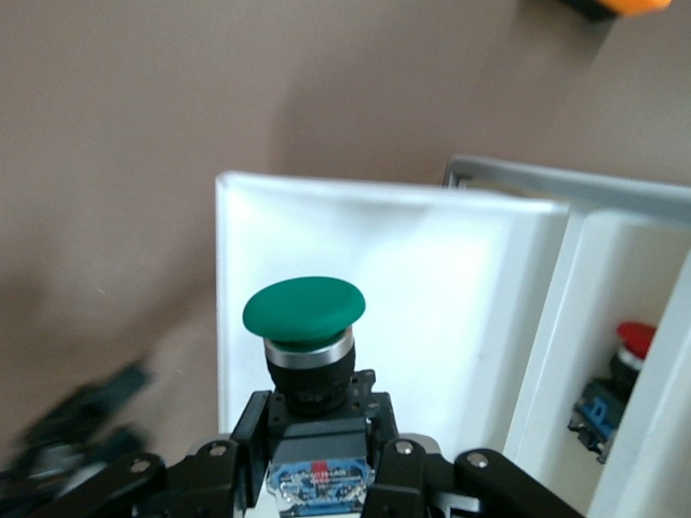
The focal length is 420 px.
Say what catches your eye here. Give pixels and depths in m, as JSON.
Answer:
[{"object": "button", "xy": [303, 324], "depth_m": 0.123}]

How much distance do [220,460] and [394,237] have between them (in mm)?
170

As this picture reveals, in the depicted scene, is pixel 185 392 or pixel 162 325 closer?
pixel 162 325

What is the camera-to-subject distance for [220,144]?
31.1 cm

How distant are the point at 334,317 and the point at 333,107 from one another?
0.233 meters

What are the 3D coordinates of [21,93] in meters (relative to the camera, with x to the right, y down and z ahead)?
(-0.219, -0.112, 0.277)

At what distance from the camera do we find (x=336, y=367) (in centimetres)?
12.9

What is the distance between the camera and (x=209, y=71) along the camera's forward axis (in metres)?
0.293

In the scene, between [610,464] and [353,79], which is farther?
[353,79]

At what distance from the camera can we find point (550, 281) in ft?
0.856

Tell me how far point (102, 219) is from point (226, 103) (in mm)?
129

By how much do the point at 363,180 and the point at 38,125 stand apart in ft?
0.769

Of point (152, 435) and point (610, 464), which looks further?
point (152, 435)

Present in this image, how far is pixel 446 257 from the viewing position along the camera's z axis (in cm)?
26.8

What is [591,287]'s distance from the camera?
233 mm

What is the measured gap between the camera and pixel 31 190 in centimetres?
29.8

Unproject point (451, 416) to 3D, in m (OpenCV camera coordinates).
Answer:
(0.082, 0.123, 0.331)

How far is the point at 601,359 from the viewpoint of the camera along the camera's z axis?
0.804ft
